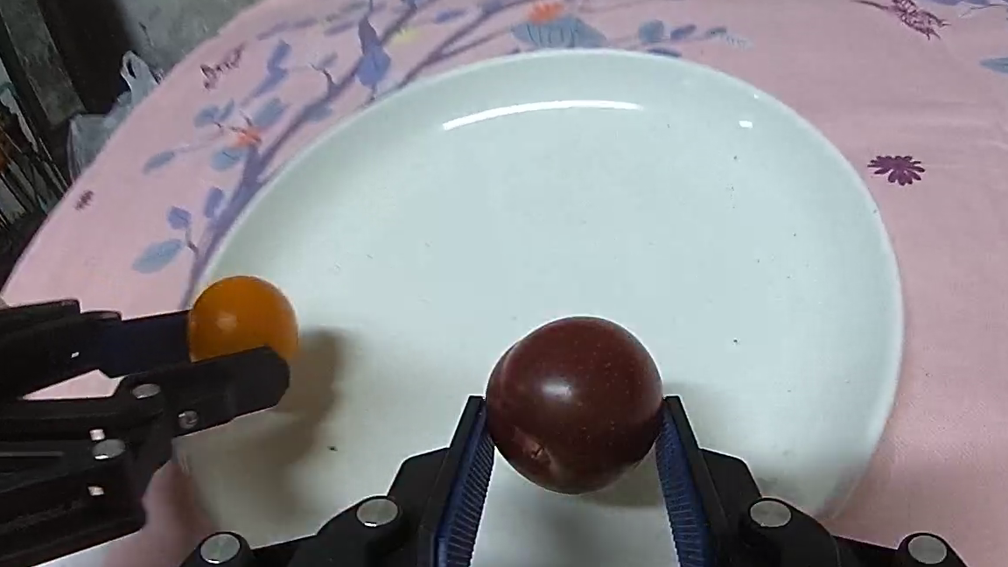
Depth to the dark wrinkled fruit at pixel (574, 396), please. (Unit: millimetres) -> 99 mm
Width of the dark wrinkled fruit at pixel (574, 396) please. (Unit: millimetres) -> 36 mm
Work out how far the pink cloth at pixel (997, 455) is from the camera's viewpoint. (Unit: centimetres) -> 12.3 cm
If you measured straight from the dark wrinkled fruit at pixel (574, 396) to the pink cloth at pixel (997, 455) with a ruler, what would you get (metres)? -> 0.138 m
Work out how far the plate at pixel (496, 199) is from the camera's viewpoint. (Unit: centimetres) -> 22.8 cm
